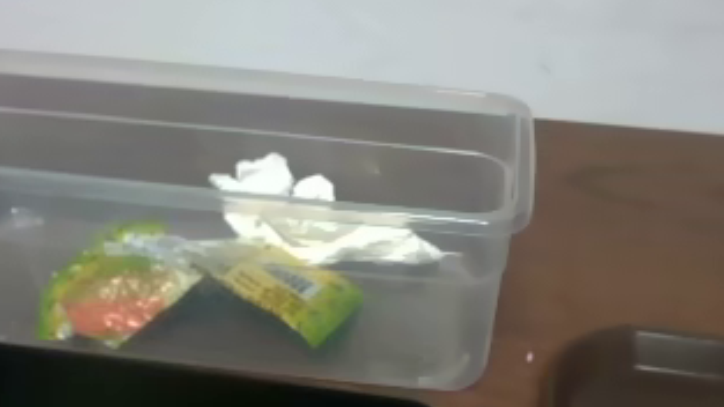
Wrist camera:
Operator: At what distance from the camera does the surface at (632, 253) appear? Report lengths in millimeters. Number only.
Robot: 435
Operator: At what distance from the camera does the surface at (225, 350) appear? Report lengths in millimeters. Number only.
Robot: 342
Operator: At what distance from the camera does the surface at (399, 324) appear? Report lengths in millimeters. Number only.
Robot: 319
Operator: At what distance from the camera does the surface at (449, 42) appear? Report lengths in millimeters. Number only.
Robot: 586
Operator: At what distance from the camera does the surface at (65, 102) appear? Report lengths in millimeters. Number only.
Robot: 437
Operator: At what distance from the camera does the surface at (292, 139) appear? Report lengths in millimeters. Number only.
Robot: 417
